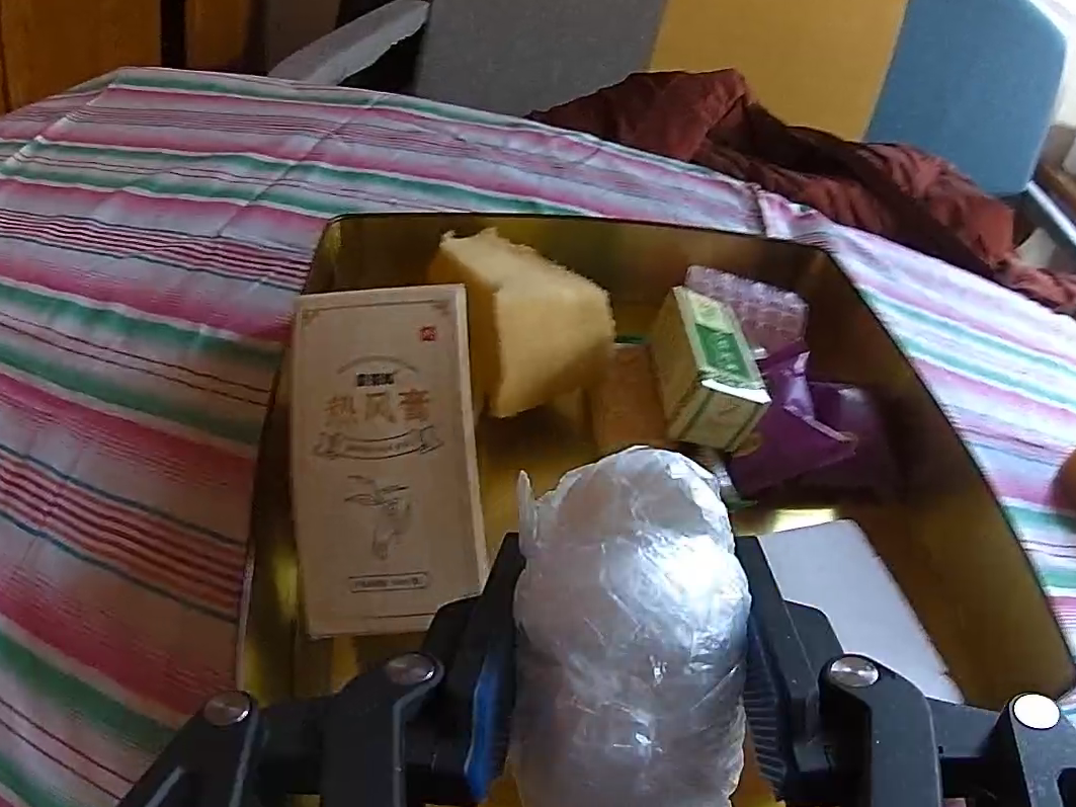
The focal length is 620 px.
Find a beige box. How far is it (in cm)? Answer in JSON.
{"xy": [385, 459], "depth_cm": 15.7}
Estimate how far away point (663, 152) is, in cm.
57.6
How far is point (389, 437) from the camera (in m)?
0.158
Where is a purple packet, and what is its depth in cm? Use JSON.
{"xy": [810, 428], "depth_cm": 25.7}
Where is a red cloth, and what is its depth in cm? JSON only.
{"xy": [835, 155], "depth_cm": 61.2}
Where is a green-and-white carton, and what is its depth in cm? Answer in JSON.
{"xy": [709, 378], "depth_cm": 23.8}
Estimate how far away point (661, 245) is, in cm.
32.4
